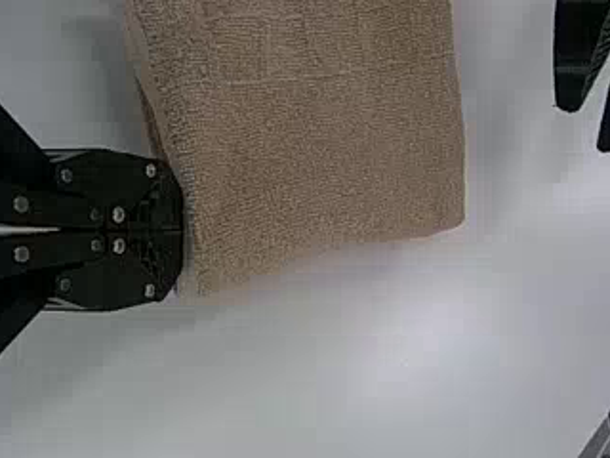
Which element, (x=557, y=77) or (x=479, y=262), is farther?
(x=479, y=262)

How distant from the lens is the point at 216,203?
202 millimetres

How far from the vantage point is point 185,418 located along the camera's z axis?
223 millimetres

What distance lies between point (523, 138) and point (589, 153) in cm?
11.4

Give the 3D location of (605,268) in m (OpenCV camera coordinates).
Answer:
(0.325, 0.042, 0.426)

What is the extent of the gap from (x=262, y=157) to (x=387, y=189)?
0.270 ft

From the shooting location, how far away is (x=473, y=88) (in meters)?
0.325

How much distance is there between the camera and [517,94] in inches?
13.84

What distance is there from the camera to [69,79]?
192 millimetres

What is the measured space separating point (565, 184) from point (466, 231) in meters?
0.149

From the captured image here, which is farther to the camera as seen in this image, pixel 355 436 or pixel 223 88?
pixel 355 436

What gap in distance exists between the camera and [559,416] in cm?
38.8

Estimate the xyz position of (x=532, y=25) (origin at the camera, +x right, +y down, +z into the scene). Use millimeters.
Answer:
(208, -185, 362)

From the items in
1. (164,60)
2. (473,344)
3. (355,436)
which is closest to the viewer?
(164,60)

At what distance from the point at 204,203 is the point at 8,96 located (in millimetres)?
92

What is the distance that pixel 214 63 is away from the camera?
0.198 m

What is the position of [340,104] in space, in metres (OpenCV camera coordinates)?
(0.020, -0.071, 0.233)

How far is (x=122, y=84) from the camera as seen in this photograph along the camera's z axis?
0.202 metres

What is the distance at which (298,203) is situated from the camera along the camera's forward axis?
0.225 meters

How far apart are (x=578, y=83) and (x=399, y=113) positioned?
9.5cm

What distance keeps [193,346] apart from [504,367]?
0.268m

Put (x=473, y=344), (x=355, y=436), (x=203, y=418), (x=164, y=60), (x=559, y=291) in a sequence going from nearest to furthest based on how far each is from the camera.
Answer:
1. (x=164, y=60)
2. (x=203, y=418)
3. (x=355, y=436)
4. (x=473, y=344)
5. (x=559, y=291)

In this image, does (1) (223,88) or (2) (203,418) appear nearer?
(1) (223,88)
